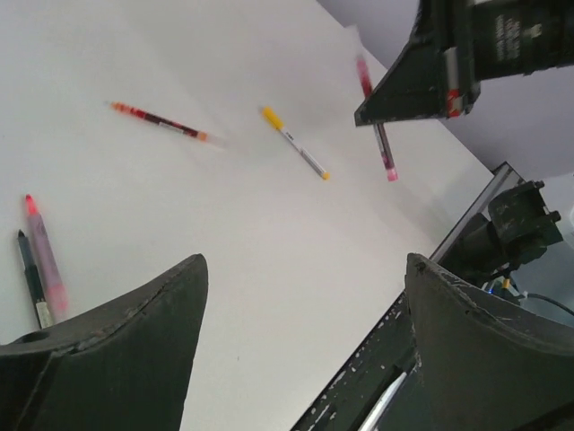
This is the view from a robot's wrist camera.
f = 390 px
(1) Distance of the spot at pixel (230, 267) relative to the spot at pixel (43, 320)?
[A] 9.5 cm
[B] 31.6 cm
[C] 17.4 cm
[D] 57.6 cm
Solution: C
(2) From where the camera is, is the spot at pixel (163, 145) the more distant one compared to the spot at pixel (47, 207)?
[A] No
[B] Yes
Solution: B
(3) Is the spot at pixel (43, 320) nearer to the camera than the spot at pixel (230, 267), or the other way round?
[A] the spot at pixel (43, 320)
[B] the spot at pixel (230, 267)
Solution: A
(4) From the camera, how far is the spot at pixel (198, 108)?
[A] 77.9 cm
[B] 113.9 cm
[C] 166.3 cm
[D] 53.4 cm
Solution: D
(5) Distance of the spot at pixel (53, 204) from the lens?
[A] 39.2 cm
[B] 140.0 cm
[C] 264.5 cm
[D] 74.1 cm
Solution: A
